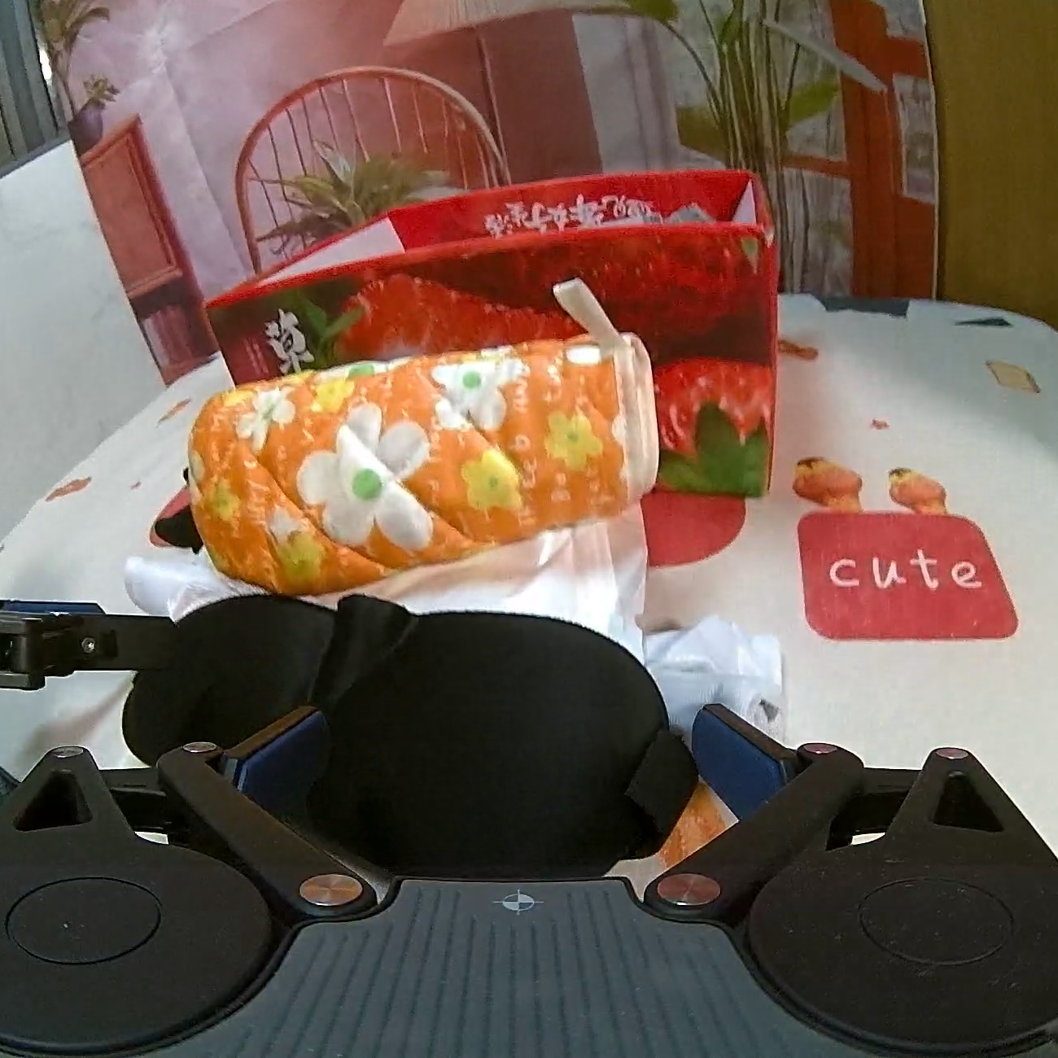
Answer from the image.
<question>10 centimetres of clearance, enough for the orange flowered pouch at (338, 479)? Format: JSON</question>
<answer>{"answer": true}</answer>
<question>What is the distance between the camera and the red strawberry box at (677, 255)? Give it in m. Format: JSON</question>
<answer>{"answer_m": 0.204}</answer>
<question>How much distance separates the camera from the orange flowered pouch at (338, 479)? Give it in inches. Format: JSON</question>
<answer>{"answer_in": 8.5}</answer>
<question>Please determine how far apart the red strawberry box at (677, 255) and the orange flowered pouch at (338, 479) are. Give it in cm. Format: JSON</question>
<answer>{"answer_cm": 15.4}</answer>
